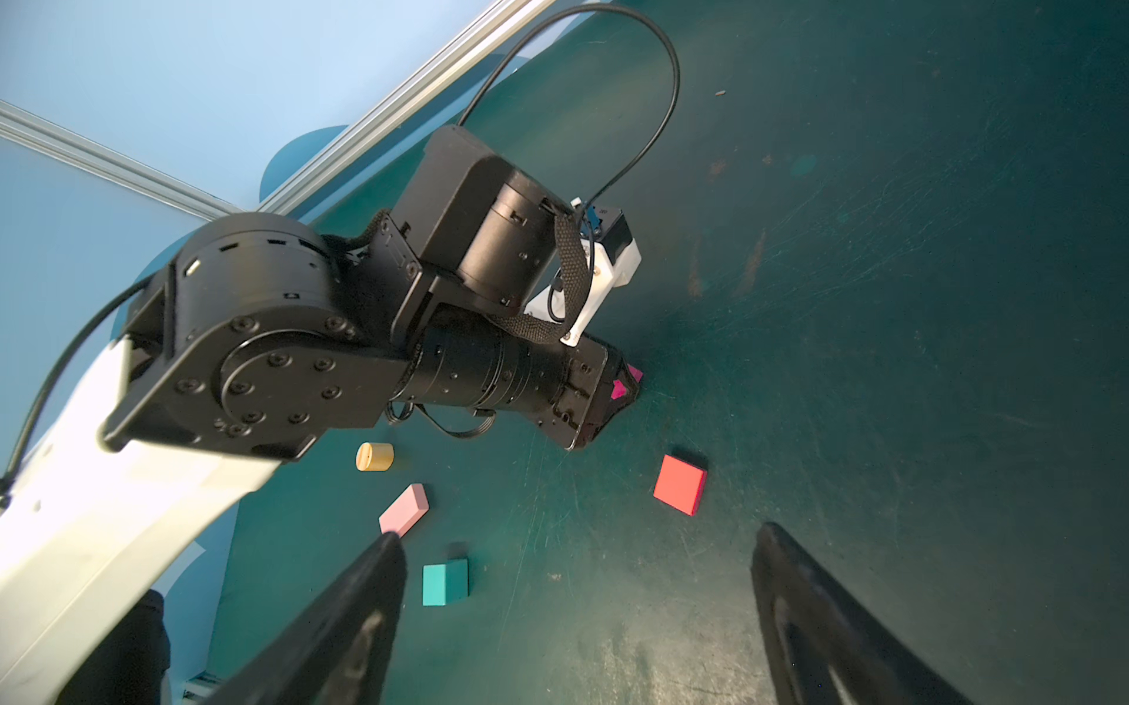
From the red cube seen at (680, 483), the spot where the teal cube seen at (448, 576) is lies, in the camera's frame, 191 millimeters to the left, 108 millimeters down and 74 millimeters forward.
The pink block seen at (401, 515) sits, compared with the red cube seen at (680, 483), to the left in the photo.
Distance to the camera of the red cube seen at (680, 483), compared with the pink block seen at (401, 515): closer.
